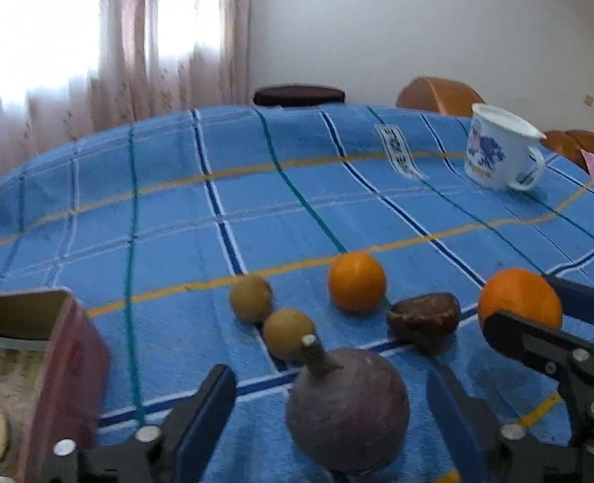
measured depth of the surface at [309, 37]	206 cm
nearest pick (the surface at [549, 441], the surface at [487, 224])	The surface at [549, 441]
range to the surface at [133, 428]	12 cm
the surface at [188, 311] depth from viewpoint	18 cm
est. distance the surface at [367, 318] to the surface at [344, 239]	8 cm
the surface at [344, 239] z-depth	24 cm
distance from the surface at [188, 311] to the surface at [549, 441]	22 cm
